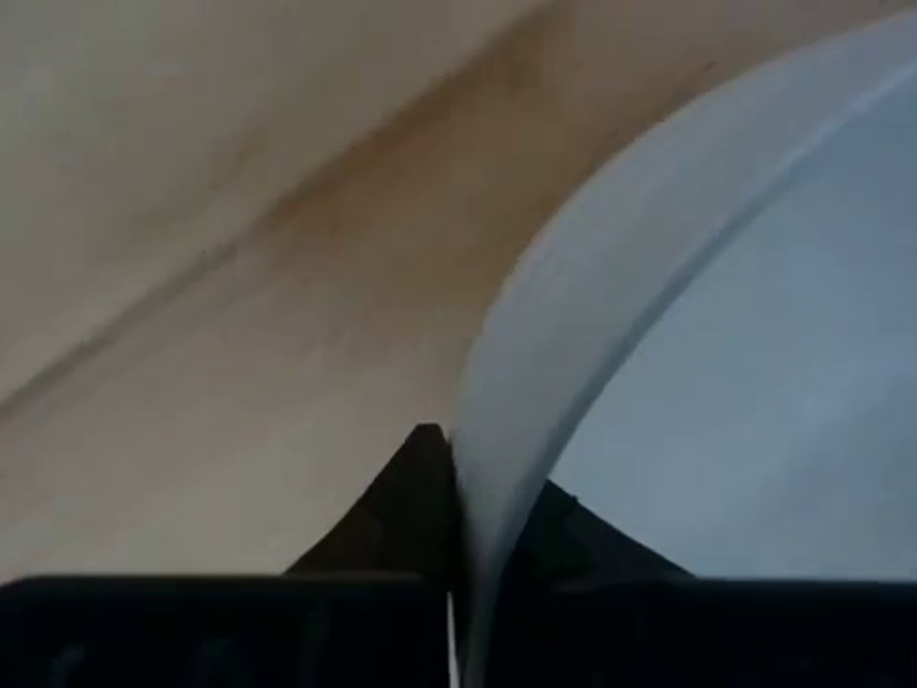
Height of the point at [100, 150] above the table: 0.0 cm.
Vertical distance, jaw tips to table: 4.3 cm.
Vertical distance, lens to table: 13.0 cm.
